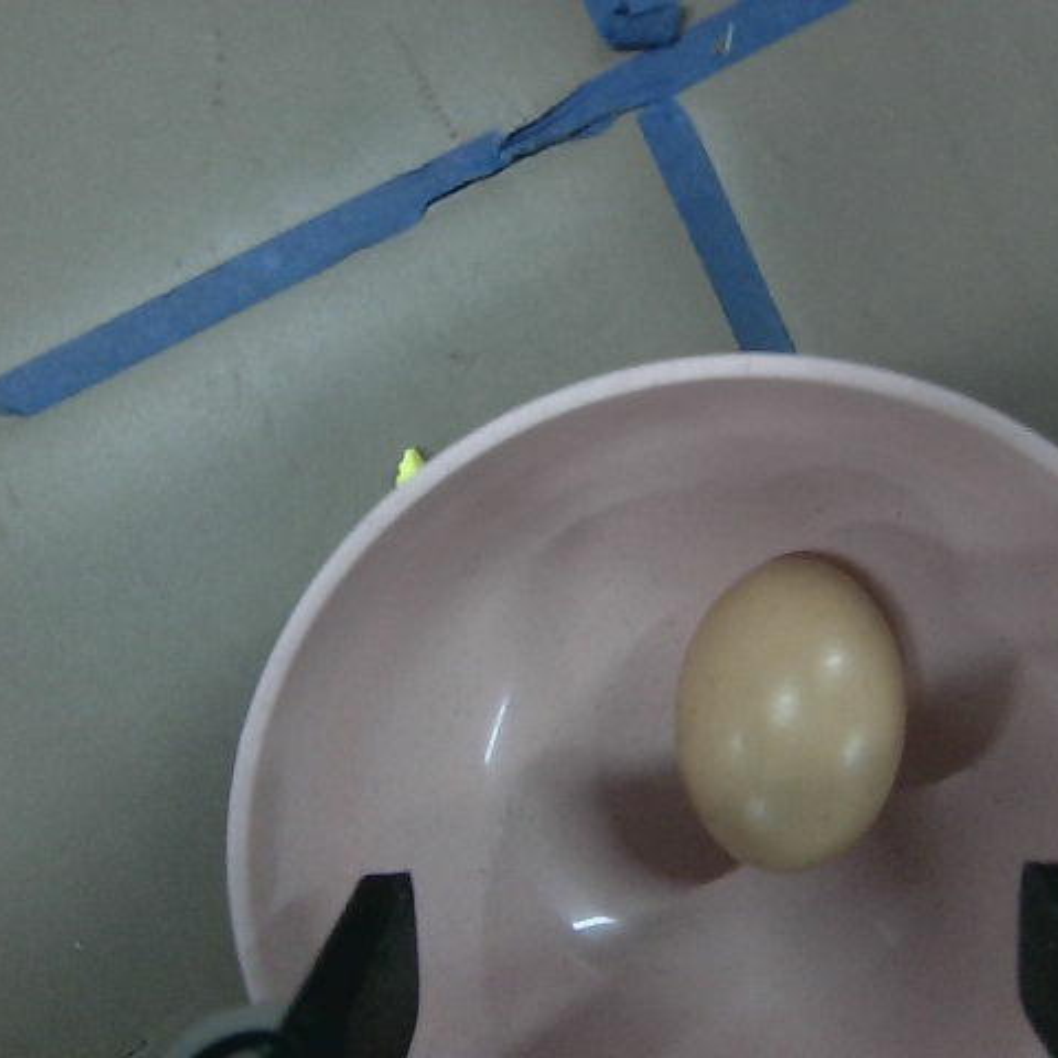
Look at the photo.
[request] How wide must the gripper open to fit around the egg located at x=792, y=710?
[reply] 41 mm
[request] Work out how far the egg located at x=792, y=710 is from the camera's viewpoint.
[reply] 174 mm
